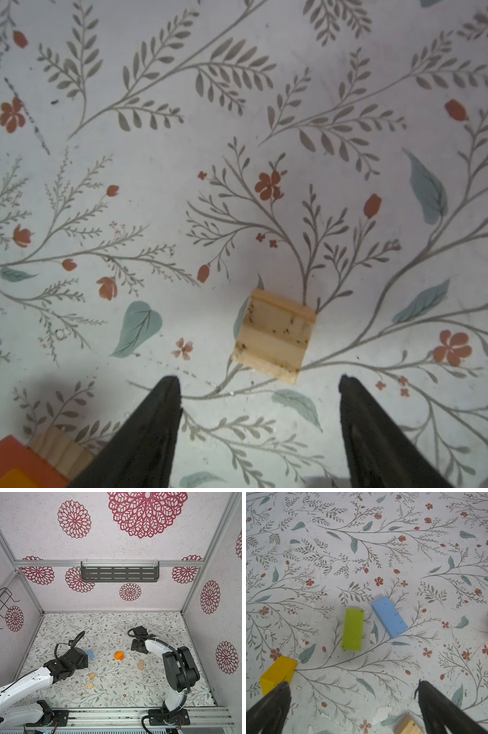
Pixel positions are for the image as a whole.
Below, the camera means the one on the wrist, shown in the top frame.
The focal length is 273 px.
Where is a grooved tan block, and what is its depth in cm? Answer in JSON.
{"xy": [274, 334], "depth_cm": 11.7}
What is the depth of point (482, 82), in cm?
11.5
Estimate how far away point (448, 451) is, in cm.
12.3
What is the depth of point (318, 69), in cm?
12.3
